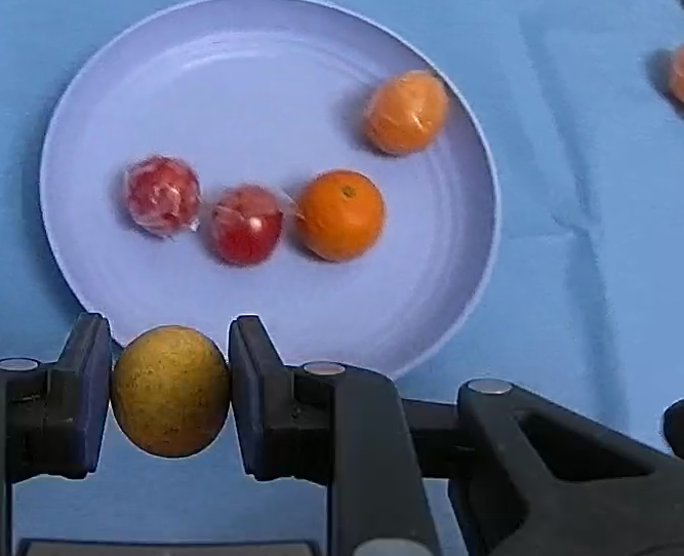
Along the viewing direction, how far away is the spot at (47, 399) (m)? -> 0.102 m.
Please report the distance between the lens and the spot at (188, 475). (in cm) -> 29.1 cm.
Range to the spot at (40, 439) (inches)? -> 3.8 in.
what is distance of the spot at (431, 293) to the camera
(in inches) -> 13.1 in.
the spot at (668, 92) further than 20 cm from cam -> Yep.
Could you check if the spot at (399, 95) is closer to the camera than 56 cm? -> Yep.
